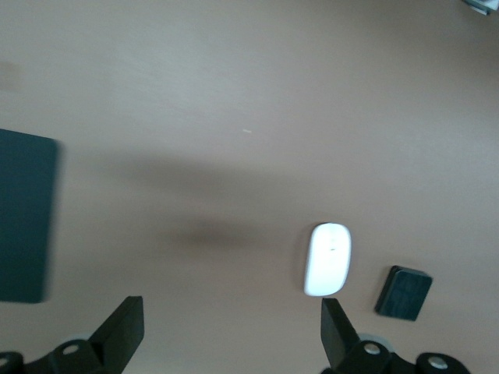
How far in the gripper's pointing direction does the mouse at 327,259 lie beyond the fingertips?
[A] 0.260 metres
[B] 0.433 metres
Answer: A
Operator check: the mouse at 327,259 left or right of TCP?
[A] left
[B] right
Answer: B
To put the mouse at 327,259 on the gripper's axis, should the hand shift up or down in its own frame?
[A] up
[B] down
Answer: B
